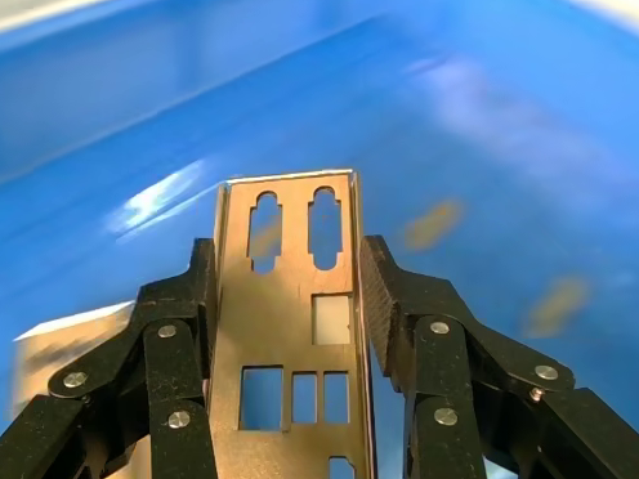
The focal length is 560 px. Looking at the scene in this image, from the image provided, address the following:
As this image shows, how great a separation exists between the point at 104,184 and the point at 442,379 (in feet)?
0.755

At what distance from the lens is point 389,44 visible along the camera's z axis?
431 millimetres

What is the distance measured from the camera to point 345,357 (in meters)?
0.152

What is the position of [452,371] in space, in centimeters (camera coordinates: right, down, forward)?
(2.4, 2.4, 10.7)

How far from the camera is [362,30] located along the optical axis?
436mm

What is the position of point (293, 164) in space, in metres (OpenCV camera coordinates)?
(-0.016, -0.043, 0.325)

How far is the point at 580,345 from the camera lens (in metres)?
0.286

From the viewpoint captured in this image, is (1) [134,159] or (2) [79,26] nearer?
(2) [79,26]

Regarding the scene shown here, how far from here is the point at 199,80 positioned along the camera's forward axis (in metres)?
0.340

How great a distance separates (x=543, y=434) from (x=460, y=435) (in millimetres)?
22

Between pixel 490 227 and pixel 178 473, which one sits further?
pixel 490 227

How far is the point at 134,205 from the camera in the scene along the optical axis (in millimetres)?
278

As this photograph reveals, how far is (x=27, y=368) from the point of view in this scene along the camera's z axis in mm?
211

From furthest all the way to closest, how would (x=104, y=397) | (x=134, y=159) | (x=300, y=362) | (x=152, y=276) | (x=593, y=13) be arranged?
(x=593, y=13) > (x=134, y=159) > (x=152, y=276) > (x=300, y=362) > (x=104, y=397)

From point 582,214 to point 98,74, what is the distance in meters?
0.286

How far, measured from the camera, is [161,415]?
91mm

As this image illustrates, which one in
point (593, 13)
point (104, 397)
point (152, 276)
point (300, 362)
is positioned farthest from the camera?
point (593, 13)

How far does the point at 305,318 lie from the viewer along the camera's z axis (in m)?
0.158

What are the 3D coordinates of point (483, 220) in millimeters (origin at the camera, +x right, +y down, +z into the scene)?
(91, -10, 330)

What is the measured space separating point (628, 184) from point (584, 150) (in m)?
0.034

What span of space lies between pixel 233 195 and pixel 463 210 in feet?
0.611

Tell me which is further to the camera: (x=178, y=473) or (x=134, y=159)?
(x=134, y=159)

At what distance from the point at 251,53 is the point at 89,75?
0.398ft
